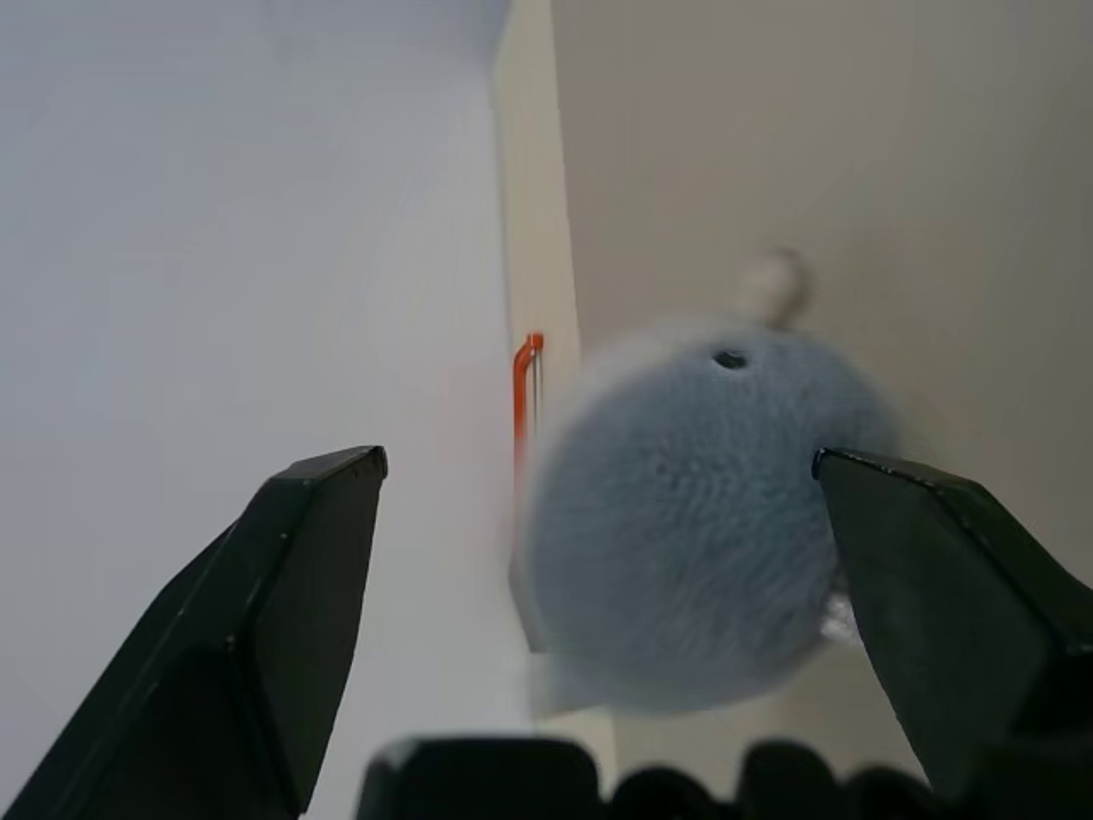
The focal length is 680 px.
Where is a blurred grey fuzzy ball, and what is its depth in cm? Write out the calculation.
Pixel: (701, 513)
Endpoints: (606, 351), (792, 672)
Size in the image = √((792 - 606)² + (672 - 351)²) = 371 px
Actual size ≈ 6.2 cm
Distance from the camera = focal length · actual size / size in the image = 680 · 6.2 / 371 = 11.4 cm
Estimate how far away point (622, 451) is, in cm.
10.6
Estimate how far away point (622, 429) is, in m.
0.108
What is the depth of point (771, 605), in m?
0.107
